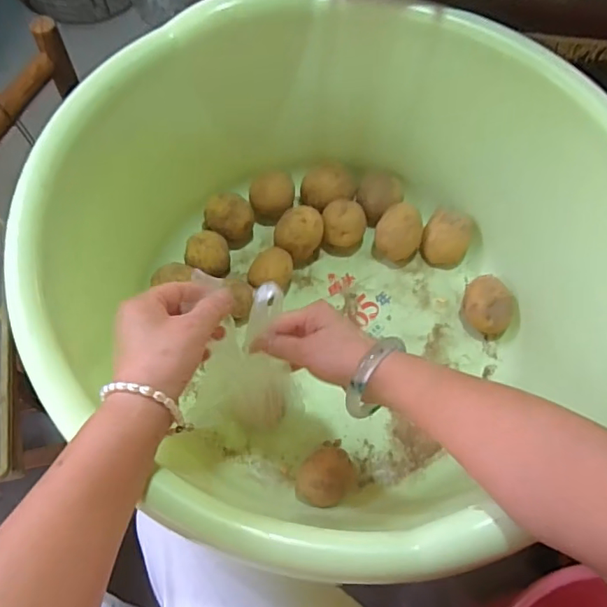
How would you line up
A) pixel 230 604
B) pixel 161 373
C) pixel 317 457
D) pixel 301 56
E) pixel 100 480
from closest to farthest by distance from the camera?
1. pixel 100 480
2. pixel 161 373
3. pixel 230 604
4. pixel 317 457
5. pixel 301 56

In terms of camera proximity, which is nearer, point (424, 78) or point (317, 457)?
point (317, 457)

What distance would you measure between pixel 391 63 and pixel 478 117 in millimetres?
119

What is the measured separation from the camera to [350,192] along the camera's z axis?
2.329ft

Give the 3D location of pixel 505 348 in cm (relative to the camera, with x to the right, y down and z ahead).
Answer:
(24.9, 6.1, 64.6)

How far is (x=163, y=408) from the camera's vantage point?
318mm

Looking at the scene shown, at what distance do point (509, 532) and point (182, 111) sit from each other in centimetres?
53.0

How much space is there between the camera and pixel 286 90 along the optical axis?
0.657 metres

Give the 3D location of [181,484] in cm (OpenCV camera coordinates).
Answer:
(-8.5, 12.7, 34.1)

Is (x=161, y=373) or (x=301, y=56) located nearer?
(x=161, y=373)

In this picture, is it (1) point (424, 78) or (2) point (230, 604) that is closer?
(2) point (230, 604)

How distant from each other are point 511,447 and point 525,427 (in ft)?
0.047

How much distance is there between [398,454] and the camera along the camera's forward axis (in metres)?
0.570

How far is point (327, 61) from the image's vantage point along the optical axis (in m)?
0.641

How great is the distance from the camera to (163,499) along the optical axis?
32.9cm

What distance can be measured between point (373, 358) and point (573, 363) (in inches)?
10.50

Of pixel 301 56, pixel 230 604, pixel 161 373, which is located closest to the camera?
pixel 161 373

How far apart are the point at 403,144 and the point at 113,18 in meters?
1.215

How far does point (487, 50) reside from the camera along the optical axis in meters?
0.603

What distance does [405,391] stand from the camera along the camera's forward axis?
37.4cm

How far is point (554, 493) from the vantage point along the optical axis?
0.937ft

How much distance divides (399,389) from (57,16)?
1.614m

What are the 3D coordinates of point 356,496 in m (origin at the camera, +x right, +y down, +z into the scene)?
(0.059, 0.211, 0.535)
